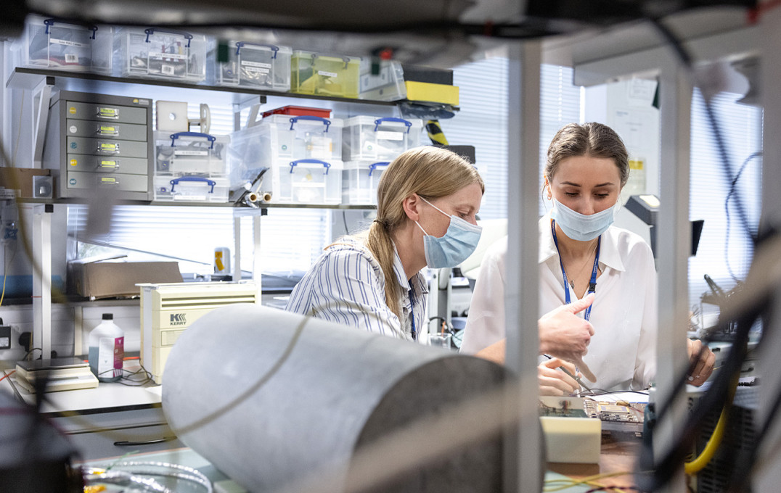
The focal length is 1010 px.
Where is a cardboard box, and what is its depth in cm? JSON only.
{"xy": [117, 277], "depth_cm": 370.0}
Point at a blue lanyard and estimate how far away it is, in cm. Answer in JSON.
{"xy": [565, 275], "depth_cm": 280.1}
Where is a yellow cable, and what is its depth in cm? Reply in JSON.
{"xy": [713, 438], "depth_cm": 185.1}
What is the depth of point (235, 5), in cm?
157.5
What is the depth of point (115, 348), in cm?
340.9
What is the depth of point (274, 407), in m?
1.718
